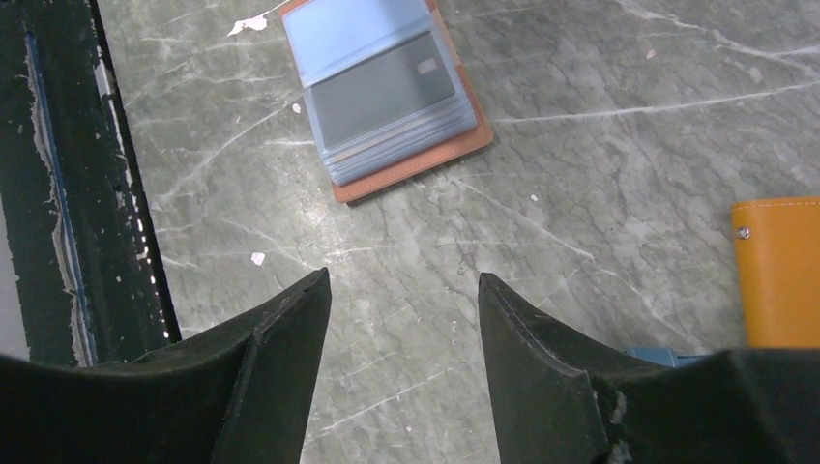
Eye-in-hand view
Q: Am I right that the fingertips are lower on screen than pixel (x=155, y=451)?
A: No.
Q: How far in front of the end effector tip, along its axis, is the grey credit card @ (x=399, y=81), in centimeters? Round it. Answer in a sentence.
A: Along the tool axis, the grey credit card @ (x=399, y=81) sits beyond the tool tip by 15 cm.
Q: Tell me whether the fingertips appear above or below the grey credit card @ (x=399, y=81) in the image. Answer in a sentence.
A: The fingertips appear below the grey credit card @ (x=399, y=81) in the image.
